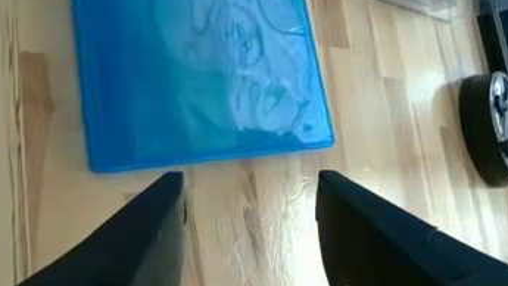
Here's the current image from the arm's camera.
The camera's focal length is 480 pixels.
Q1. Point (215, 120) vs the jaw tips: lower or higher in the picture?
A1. higher

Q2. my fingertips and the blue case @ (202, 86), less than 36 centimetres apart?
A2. yep

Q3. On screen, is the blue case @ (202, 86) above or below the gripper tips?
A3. above

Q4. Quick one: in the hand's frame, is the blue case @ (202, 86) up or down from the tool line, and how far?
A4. 2.2 centimetres down

